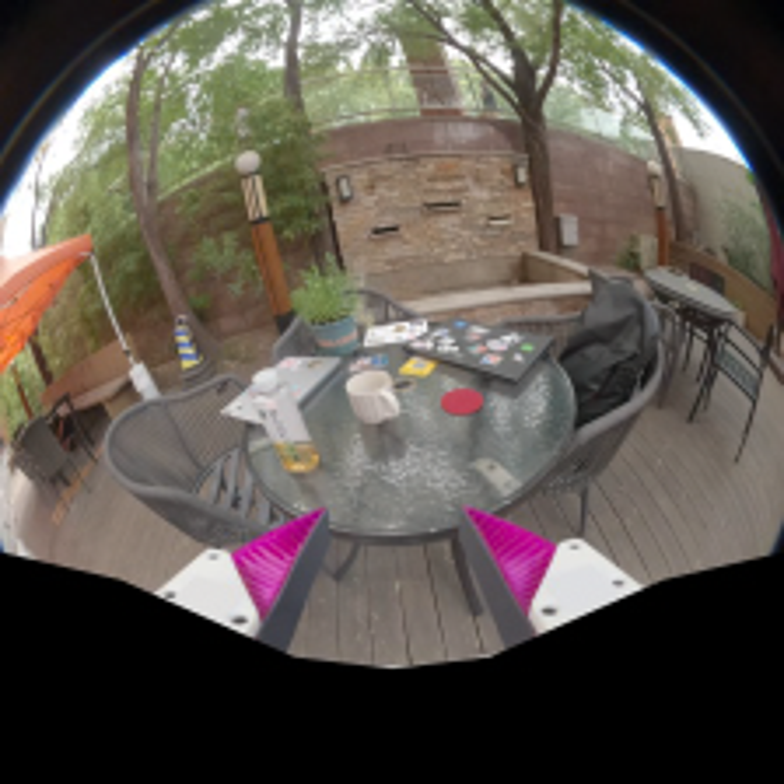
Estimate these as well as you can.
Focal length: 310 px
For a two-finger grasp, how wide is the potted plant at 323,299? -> Best guess: 16.4 cm.
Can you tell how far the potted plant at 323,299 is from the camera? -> Depth: 88.6 cm.
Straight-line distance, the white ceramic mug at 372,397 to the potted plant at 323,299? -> Best guess: 46.0 cm.
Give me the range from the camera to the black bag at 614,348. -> Maybe 63.6 cm.
